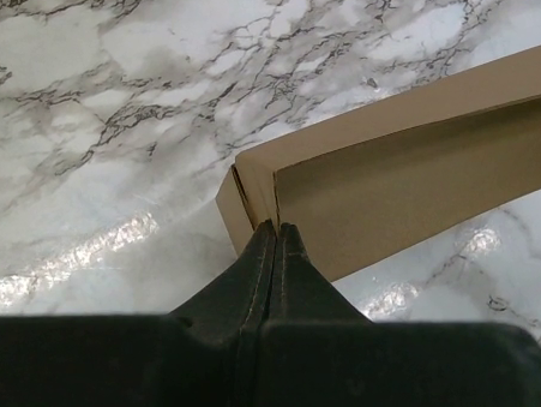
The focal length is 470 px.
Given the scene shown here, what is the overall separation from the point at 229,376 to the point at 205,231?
203 millimetres

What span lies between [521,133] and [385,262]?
0.105m

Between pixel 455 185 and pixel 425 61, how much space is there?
0.420 feet

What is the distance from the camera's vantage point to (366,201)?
0.175 m

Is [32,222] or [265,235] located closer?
[265,235]

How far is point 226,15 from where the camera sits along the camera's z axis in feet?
0.865

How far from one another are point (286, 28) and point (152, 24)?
2.94 inches

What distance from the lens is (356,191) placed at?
0.570ft

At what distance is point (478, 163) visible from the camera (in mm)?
187

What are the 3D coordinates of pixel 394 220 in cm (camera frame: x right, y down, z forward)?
(4.8, 0.6, 17.9)

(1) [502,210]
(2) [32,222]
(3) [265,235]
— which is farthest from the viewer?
(1) [502,210]

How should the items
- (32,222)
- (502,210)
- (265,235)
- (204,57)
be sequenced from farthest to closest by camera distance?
(502,210)
(204,57)
(32,222)
(265,235)

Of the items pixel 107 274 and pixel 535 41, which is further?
pixel 535 41

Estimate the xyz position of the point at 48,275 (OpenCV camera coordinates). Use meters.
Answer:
(-0.108, 0.035, 0.237)

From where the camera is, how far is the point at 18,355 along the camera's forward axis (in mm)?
34

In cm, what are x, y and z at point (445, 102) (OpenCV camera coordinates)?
(6.4, -3.7, 16.6)

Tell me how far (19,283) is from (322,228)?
0.509ft

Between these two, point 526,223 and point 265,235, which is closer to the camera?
point 265,235

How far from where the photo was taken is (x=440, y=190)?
183mm

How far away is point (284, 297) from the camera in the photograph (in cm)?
9.0

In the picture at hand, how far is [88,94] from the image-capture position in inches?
9.74

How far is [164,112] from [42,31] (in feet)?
0.246

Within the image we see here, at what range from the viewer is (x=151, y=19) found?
257 mm
